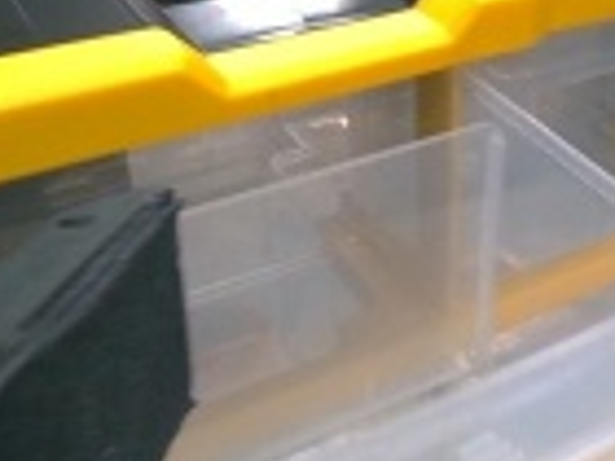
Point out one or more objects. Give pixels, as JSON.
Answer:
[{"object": "clear drawer", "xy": [432, 375]}]

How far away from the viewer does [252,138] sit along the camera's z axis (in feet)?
0.73

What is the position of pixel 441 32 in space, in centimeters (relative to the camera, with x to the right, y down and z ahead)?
(3.1, -4.5, 21.3)

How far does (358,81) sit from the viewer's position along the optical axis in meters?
0.21

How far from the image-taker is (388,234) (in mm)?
210

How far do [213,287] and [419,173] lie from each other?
49 mm

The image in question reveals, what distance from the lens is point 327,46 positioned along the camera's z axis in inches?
8.14

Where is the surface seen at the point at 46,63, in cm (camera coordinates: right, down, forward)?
(-4.7, -3.1, 18.6)

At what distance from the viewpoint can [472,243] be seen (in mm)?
222

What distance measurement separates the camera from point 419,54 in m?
0.21

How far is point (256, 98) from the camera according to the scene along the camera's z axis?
0.649 ft

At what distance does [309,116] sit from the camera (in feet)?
0.74
